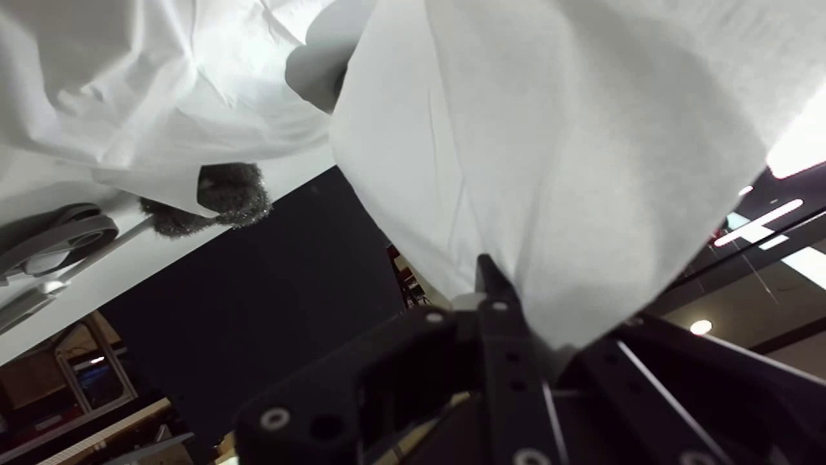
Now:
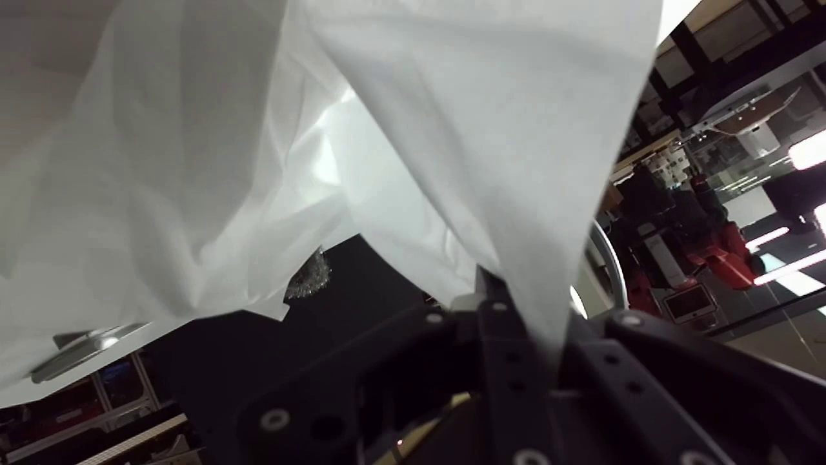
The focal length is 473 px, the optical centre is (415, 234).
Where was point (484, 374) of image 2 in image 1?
on the gripper
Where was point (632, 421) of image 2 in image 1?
on the gripper
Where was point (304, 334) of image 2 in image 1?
[266, 289]
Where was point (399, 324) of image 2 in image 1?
on the gripper
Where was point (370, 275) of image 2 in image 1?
[328, 226]
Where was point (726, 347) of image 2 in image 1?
on the gripper
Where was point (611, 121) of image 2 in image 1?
out of view
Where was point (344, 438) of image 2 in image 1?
on the gripper
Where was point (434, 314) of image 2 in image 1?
on the gripper
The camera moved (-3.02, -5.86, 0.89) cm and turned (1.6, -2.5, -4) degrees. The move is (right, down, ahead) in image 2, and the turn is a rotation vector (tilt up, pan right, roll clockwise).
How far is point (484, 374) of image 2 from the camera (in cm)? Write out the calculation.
Match in image 1: it moves with the camera, so can't triangulate
Depth ≈ 9.3 cm
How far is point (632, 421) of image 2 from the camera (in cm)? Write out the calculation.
Match in image 1: it moves with the camera, so can't triangulate
Depth ≈ 7.9 cm
